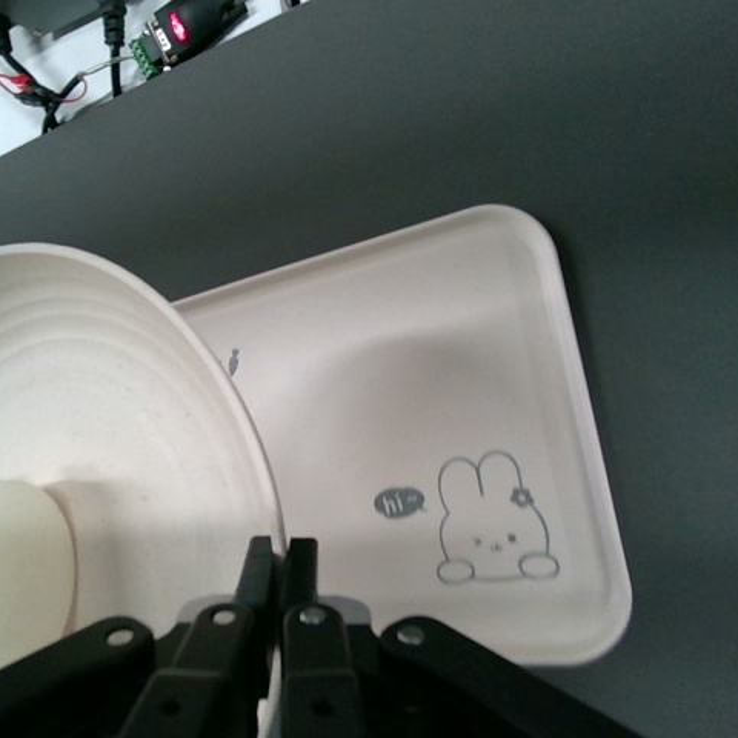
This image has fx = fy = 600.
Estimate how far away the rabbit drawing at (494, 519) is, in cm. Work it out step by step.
Physical size ≈ 6.2 cm
Edges: (491, 451), (498, 581)
Apparent size = √((498 − 491)² + (581 − 451)²) = 130 px
Distance = focal length × physical size / apparent size = 600 × 6.2 / 130 = 28.6 cm
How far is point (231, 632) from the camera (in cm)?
11.5
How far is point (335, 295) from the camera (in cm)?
33.1
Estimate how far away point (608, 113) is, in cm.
28.0
